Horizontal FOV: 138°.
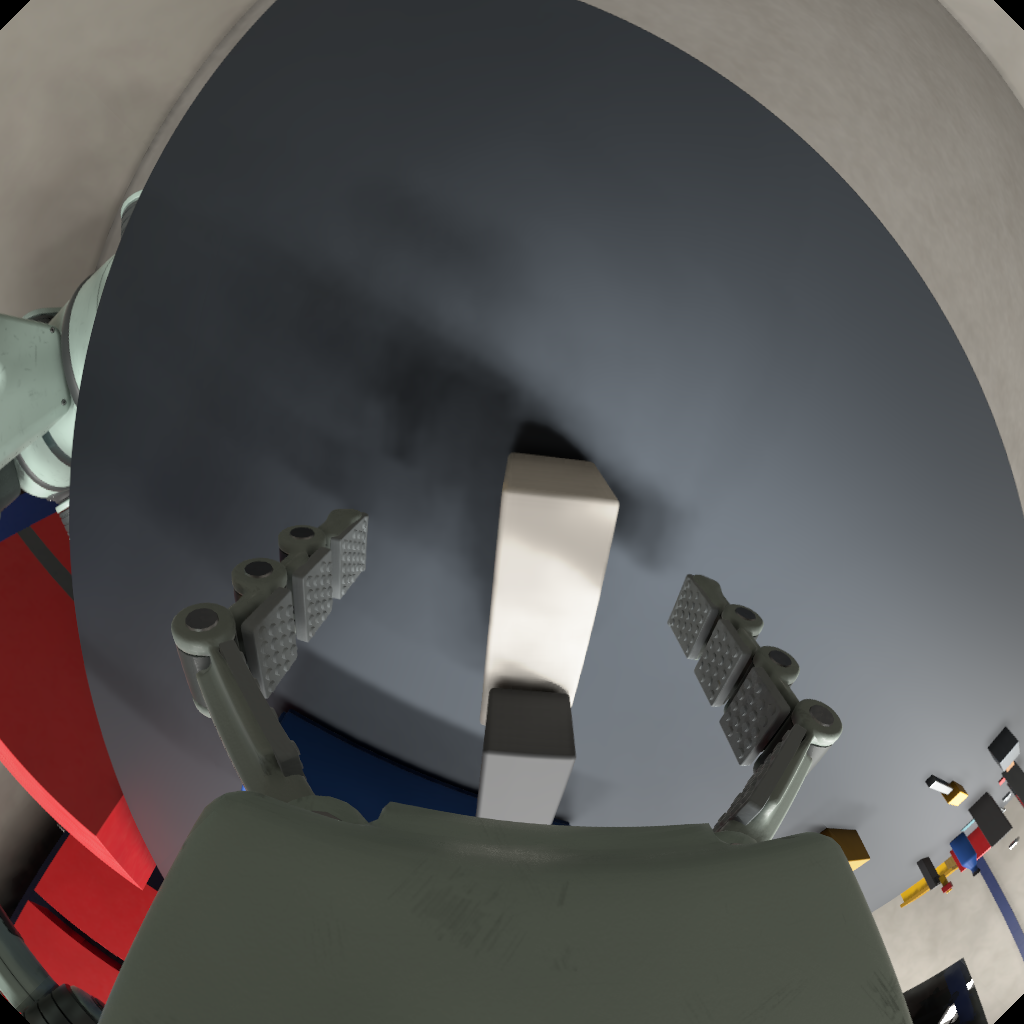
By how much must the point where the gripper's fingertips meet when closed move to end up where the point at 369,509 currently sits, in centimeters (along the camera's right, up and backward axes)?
(-6.7, 2.3, -3.0)

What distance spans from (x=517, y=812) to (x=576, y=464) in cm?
13.4

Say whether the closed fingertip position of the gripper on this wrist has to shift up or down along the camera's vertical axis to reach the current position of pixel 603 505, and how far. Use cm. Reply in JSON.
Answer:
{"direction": "up", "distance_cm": 2.3}

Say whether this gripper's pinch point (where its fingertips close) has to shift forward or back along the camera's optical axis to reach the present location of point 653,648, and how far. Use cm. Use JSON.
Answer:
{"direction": "forward", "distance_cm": 5.1}

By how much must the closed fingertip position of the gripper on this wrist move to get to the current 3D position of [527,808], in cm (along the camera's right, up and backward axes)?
(0.0, -8.6, 2.0)

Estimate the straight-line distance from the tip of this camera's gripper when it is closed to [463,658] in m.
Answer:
0.082

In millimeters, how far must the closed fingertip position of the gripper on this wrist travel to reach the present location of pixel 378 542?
74

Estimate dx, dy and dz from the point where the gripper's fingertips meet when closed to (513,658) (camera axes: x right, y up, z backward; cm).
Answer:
(-0.5, -2.9, 0.6)

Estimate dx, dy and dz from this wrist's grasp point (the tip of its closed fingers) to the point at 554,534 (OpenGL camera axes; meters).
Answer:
(0.007, 0.015, 0.023)

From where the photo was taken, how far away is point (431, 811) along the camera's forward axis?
0.135 ft

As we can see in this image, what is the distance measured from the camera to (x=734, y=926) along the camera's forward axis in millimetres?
24

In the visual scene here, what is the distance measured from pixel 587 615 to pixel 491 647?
3.5cm

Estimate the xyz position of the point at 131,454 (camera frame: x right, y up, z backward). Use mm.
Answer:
(-217, 33, -171)

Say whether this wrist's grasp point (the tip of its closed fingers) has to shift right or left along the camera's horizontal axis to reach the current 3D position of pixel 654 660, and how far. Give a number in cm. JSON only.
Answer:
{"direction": "right", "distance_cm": 6.9}

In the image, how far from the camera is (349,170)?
0.415ft

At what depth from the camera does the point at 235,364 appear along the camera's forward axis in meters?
0.156

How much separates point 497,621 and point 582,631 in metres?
0.029

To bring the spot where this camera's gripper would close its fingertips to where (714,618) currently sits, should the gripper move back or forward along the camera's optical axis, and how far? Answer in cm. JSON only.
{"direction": "back", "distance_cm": 2.2}

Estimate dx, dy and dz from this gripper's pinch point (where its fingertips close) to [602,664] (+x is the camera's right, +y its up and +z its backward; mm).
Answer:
(41, -56, -55)

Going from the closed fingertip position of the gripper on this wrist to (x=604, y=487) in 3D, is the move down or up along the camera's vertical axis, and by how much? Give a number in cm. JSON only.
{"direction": "up", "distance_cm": 2.9}
